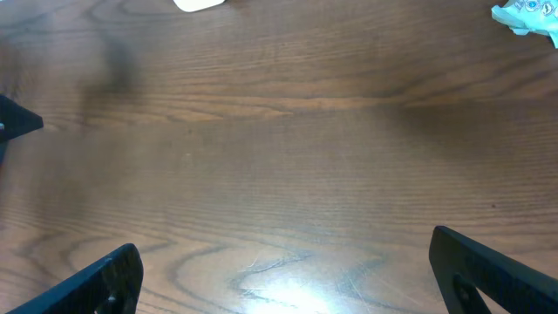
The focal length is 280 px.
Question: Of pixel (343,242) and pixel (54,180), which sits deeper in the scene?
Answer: Pixel (54,180).

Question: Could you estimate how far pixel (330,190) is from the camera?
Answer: 35.1 centimeters.

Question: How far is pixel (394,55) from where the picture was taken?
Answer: 36.5 centimeters.

